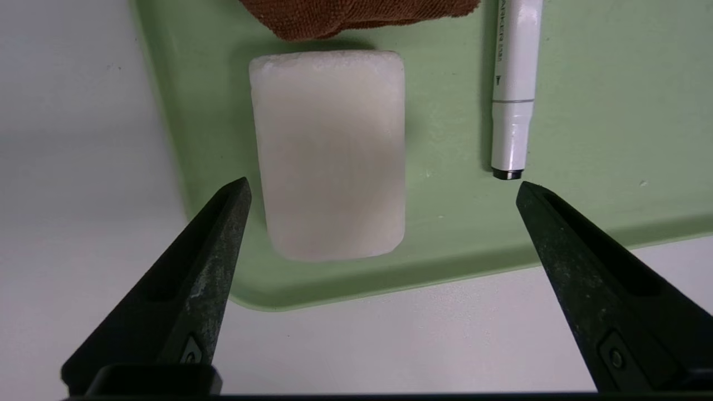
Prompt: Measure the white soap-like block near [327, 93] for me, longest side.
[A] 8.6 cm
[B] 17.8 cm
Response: A

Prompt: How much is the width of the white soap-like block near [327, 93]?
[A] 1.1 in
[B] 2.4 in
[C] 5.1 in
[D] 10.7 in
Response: B

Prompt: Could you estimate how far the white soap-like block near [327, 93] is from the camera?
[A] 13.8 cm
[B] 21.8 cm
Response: A

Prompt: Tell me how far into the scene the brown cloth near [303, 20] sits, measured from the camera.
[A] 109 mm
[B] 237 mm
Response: A

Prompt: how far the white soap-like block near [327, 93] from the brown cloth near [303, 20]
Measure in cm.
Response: 3.2 cm.

